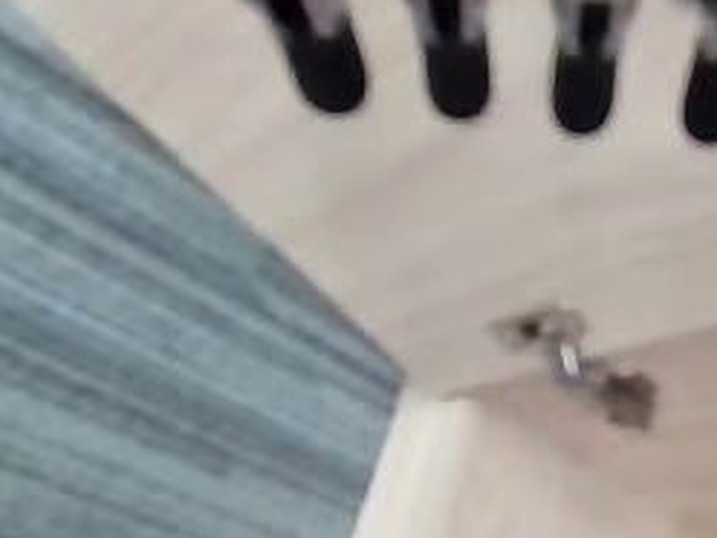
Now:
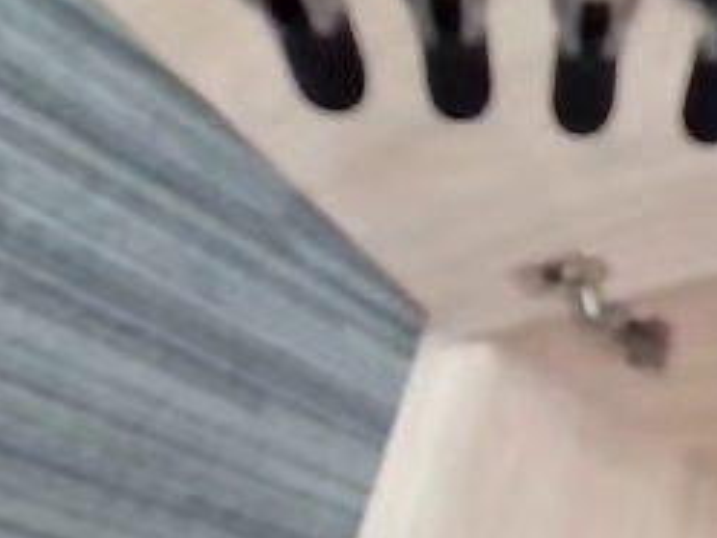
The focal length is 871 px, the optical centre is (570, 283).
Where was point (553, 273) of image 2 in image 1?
[531, 328]
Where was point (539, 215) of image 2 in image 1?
[517, 268]
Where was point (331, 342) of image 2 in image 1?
[303, 401]
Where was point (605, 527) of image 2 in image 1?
out of view
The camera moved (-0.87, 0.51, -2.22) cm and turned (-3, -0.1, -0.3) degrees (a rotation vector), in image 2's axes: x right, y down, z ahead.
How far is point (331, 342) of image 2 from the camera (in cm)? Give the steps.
Same point in image 1: (303, 401)
Lens distortion: small
With the camera's turn undone = (303, 401) rotated by (3, 0.1, 0.3) degrees = (306, 353)
Shift in x = 306 - 331 = -25 px
Pixels from centre = 306 - 570 = -264 px
Depth = (focal length * move right - pixels from centre * move ahead) / shift = (871 * (-0.87) - (-264) * (-2.22)) / (-25) = (-757.77 - 586.08) / (-25) = -1343.85 / (-25) = 53.8 cm
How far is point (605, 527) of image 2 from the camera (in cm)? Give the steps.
Same point in image 1: out of view, so can't triangulate
Depth by eye ~ 57.0 cm
